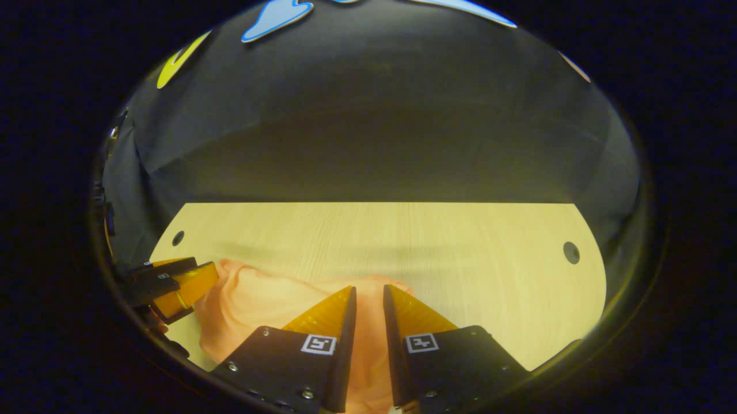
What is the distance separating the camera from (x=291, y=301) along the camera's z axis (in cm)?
17.6

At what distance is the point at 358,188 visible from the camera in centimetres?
28.7

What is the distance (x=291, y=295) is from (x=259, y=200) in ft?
0.829

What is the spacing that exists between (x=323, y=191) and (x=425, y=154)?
0.176 m

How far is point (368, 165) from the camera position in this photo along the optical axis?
0.809 feet

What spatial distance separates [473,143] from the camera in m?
0.192

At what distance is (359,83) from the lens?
148 millimetres

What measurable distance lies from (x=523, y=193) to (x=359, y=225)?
300mm

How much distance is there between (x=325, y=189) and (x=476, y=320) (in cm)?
30.1

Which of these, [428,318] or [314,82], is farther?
[314,82]

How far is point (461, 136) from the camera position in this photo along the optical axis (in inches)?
7.40

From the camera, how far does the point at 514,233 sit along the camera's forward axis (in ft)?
0.737

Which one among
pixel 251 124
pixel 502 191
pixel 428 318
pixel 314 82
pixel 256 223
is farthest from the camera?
pixel 256 223

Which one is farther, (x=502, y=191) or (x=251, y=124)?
(x=502, y=191)

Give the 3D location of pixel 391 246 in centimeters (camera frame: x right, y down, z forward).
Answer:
(2.9, 5.3, 24.1)

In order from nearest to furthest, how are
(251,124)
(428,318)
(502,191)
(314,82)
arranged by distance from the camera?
(428,318)
(314,82)
(251,124)
(502,191)

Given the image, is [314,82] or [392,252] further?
[392,252]

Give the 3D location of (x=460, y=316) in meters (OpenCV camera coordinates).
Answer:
(0.099, 0.129, 0.153)

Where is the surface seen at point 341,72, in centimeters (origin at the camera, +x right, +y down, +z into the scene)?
(-2.9, -16.3, 13.8)

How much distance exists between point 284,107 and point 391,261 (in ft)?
0.840

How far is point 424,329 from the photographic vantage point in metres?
0.079

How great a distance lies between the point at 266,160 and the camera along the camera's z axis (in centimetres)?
24.9

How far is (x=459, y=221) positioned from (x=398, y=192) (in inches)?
4.30
